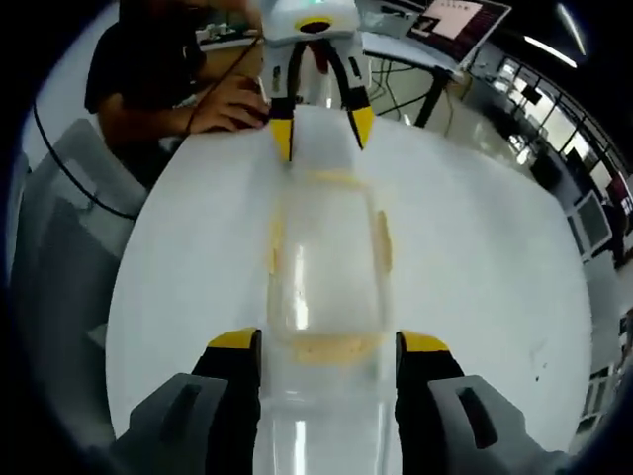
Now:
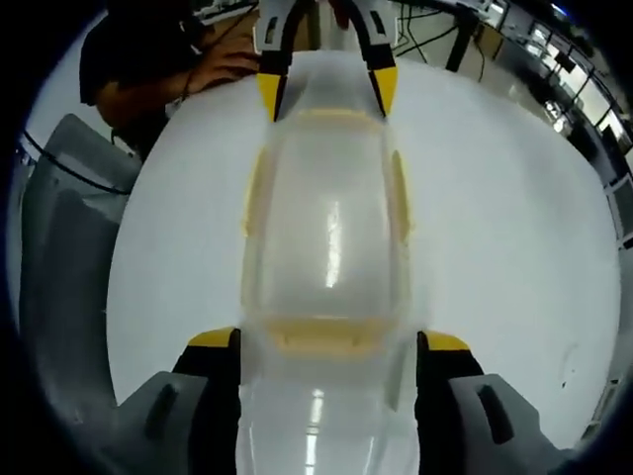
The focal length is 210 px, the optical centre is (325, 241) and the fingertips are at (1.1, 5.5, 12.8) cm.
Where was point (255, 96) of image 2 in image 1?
[256, 148]
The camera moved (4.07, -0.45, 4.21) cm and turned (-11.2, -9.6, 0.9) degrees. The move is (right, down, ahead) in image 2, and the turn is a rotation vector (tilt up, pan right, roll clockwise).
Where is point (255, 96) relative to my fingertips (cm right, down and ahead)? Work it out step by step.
In image 1: (256, 148)
Lens distortion: too large to triangulate
Depth by eye ≈ 20.0 cm
Right of the camera ≈ -8.4 cm
Down from the camera ≈ -17.5 cm
From the fingertips = (right, down, depth) − fingertips = (-8.4, -17.5, 20.0) − (1.1, 5.5, 12.8) = (-9.5, -23.0, 7.2) cm
Between the fingers? no
